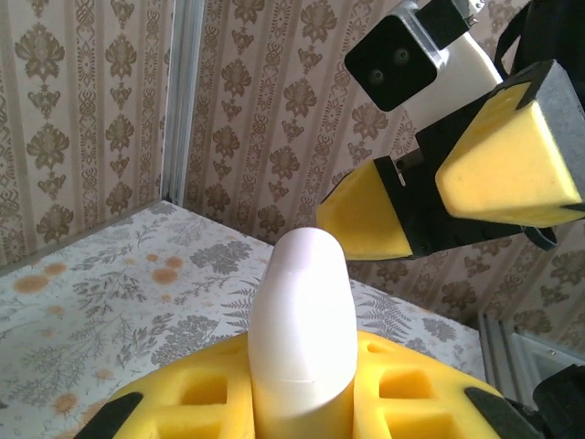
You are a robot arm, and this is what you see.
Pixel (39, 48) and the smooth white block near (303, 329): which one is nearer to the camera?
smooth white block near (303, 329)
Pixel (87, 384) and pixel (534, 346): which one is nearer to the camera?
pixel (87, 384)
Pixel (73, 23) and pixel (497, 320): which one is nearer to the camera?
pixel (73, 23)
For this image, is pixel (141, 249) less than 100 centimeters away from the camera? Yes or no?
Yes
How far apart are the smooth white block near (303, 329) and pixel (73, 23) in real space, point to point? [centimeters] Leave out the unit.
63.1
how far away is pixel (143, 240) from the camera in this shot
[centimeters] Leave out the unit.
65.8
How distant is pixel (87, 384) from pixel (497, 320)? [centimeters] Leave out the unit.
70.3
